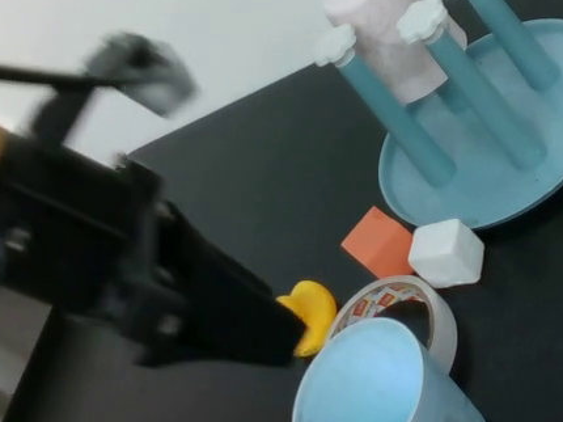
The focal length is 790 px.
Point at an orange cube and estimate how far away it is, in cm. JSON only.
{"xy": [377, 241], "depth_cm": 42.7}
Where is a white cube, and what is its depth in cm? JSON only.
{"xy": [445, 252], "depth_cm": 38.7}
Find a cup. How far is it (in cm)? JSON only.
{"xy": [377, 387], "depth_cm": 33.5}
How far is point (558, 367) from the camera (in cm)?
34.2
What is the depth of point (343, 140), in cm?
54.9
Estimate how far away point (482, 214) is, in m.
0.415
